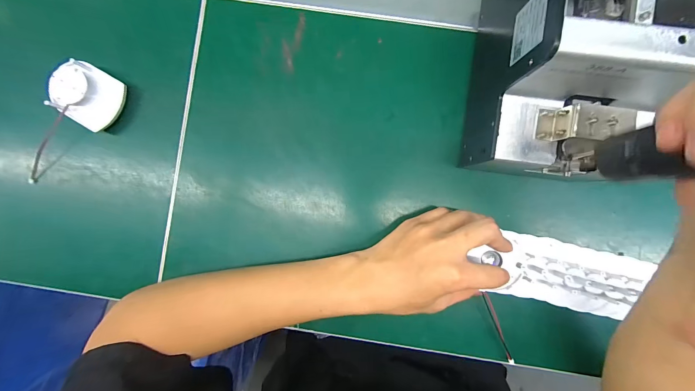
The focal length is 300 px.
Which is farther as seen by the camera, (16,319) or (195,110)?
(16,319)

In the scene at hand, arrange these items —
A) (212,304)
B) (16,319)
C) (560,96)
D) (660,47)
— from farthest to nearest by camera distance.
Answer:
(16,319), (212,304), (560,96), (660,47)

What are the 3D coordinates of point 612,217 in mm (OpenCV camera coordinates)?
(283, 24, 316)

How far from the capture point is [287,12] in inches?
12.86

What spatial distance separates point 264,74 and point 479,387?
1.516ft

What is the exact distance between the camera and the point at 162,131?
32.6cm

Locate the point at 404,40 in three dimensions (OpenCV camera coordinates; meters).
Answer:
(0.062, -0.169, 0.322)

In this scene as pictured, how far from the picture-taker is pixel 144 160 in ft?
1.092

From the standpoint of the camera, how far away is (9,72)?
14.70 inches

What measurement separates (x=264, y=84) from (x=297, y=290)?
22.2cm

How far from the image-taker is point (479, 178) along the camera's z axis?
31.7cm

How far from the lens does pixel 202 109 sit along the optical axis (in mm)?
329

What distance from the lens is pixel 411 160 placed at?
12.82 inches

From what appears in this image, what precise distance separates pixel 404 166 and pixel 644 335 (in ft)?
0.762

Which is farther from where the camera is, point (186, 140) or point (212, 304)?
point (186, 140)

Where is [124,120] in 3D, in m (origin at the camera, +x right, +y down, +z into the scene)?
(-0.251, -0.084, 0.332)

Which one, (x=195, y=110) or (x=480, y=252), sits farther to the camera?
(x=195, y=110)

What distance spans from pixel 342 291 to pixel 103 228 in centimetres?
29.1

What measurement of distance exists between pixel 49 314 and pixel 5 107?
43.8cm

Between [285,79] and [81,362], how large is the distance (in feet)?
1.016

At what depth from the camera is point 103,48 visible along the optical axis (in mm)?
343

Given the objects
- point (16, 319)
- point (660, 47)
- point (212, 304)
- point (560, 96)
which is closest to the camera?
point (660, 47)

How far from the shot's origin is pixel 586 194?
315 millimetres
